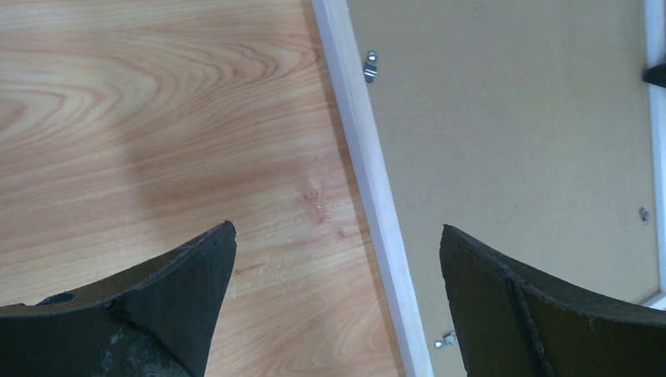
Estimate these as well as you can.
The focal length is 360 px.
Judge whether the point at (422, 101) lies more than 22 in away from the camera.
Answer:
no
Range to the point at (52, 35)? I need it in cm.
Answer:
19.1 cm or so.
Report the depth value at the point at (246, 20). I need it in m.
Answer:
Its depth is about 0.224 m.
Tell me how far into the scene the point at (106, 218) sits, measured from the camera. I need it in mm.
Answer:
Its depth is about 210 mm.
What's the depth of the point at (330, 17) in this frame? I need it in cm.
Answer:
It's about 23.7 cm away.
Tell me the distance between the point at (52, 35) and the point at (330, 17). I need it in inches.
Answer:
About 6.2 in apart.
